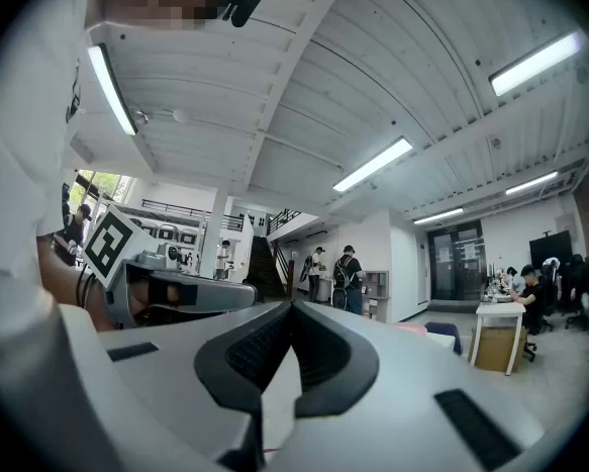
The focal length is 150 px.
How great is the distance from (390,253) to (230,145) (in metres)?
3.920

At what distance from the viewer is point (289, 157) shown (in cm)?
219.7

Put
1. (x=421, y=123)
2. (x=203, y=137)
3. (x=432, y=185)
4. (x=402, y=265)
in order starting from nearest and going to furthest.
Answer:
(x=421, y=123)
(x=203, y=137)
(x=432, y=185)
(x=402, y=265)

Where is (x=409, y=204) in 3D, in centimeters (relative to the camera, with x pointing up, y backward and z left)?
(76.4, -325.5, -291.7)

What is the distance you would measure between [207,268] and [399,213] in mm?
4826

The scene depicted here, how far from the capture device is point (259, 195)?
3098 mm

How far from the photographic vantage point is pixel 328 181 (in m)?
2.762

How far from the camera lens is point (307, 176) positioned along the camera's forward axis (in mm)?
2655

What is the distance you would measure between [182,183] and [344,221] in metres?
4.593

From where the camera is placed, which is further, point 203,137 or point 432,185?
point 432,185

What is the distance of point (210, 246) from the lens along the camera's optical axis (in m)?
2.639

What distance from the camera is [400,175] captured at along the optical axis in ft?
6.655

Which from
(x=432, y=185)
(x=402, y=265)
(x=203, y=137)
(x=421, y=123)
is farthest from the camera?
(x=402, y=265)

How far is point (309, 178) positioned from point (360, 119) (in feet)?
4.662

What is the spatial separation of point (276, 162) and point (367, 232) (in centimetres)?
307.4

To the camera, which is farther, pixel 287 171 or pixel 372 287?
pixel 372 287

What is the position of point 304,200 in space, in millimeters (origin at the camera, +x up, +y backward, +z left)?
(841, -3541, -240)

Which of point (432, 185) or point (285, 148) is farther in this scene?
point (432, 185)

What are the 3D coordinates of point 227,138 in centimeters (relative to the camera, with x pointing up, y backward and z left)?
(137.9, -183.7, 96.1)

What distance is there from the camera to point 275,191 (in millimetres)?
3258

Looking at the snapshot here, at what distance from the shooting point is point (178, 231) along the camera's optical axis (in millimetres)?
2150

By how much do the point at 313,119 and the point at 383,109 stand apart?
2.669 feet

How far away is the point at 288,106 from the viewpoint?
53.53 inches
